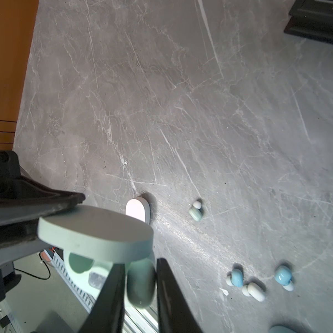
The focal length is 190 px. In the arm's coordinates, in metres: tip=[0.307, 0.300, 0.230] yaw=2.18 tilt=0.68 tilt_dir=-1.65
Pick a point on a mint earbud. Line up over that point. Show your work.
Mint earbud: at (140, 285)
Spot straight below the gripper: (138, 267)
Gap right in the picture ≈ 0.005 m
Gap up in the picture ≈ -0.003 m
Picture right, in the arm's axes = (cos(yaw), sin(yaw)) = (cos(2.18), sin(2.18)) = (-0.572, 0.820)
Picture up, in the arm's axes = (-sin(yaw), cos(yaw)) = (-0.820, -0.572)
Move = gap right × picture right + gap up × picture up = 0.005 × (-0.572, 0.820) + (-0.003) × (-0.820, -0.572) = (0.000, 0.006) m
Goal = tip + move = (0.307, 0.300) + (0.000, 0.006) = (0.307, 0.306) m
Length of the move = √(0.000² + 0.006²) = 0.006 m
Lined up before the move (within 0.02 m)? 0.006 < 0.02, so yes
